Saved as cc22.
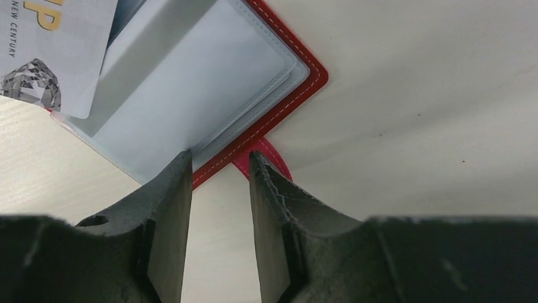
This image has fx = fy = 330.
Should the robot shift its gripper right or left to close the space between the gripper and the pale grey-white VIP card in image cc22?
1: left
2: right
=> 1
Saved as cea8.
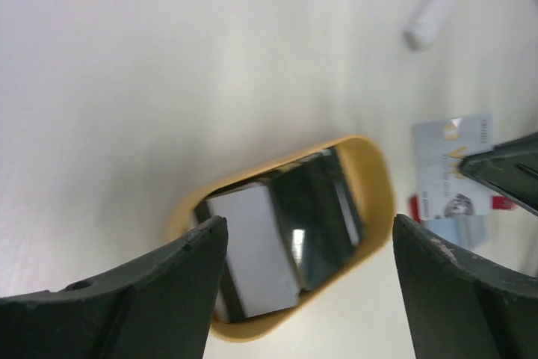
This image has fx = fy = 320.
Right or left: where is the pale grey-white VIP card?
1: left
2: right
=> 2
